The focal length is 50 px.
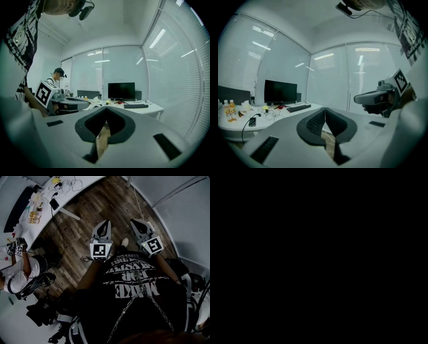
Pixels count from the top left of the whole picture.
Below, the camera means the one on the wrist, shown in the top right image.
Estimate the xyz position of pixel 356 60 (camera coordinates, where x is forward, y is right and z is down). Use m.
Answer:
(0.949, 0.767, -0.538)

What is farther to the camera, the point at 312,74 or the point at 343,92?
the point at 312,74

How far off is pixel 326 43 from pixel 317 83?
1.383 metres

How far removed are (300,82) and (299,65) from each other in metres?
0.482

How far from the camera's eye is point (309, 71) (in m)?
1.570

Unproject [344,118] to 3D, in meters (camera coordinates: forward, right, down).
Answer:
(0.063, 0.032, 0.053)

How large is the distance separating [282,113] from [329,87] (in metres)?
1.040

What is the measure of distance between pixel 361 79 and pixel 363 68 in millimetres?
255

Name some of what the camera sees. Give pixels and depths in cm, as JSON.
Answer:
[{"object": "white desk", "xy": [283, 115], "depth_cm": 52.9}, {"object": "black monitor", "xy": [280, 92], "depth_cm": 72.6}]

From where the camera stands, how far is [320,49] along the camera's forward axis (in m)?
1.502

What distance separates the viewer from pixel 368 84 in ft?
2.607

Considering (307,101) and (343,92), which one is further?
(307,101)

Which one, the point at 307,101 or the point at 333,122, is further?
the point at 307,101

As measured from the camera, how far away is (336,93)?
3.507ft

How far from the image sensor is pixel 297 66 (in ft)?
3.854

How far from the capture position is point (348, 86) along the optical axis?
38.24 inches

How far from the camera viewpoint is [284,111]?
636 mm

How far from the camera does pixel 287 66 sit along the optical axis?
940mm
